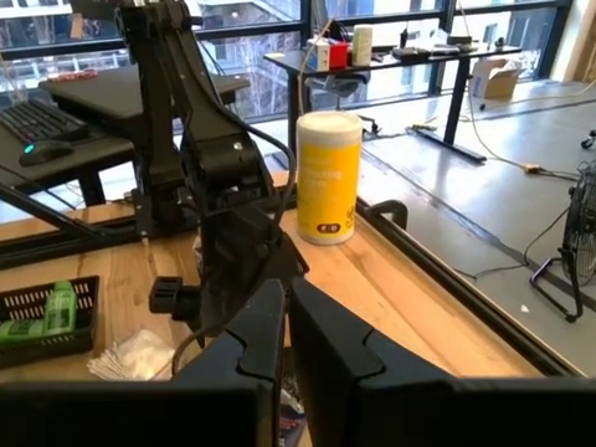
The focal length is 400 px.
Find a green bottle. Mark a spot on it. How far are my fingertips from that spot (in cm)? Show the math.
Where the fingertips would meet: pixel (291, 292), depth ≈ 10.9 cm
Green bottle: pixel (61, 302), depth ≈ 54.2 cm
Forward = object depth − fingertip depth = 54.2 − 10.9 = 43.3 cm
Right of the fingertips ≈ -26.9 cm
Down from the fingertips ≈ 8.8 cm
Total distance = √(forward² + right² + down²) = √(43.3² + (-26.9)² + 8.8²) = 51.7 cm
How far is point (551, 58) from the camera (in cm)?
461.8
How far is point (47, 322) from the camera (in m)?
0.53
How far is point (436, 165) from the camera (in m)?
3.02
